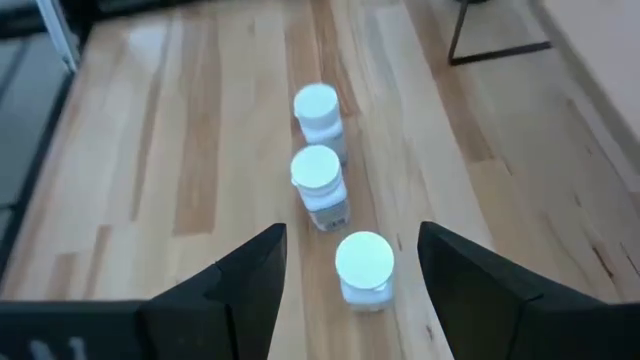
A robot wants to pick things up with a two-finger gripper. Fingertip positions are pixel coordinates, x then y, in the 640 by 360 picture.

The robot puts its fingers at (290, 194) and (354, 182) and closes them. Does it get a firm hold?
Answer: Yes

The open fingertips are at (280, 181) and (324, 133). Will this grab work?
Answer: No

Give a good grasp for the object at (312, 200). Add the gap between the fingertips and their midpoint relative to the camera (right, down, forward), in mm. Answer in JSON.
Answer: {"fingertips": [[287, 197], [355, 177]], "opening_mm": 61, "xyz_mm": [-1, 4, 282]}

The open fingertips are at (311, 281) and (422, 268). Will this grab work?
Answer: Yes

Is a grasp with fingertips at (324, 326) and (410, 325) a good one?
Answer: No

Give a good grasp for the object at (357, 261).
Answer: [[325, 272], [406, 272]]

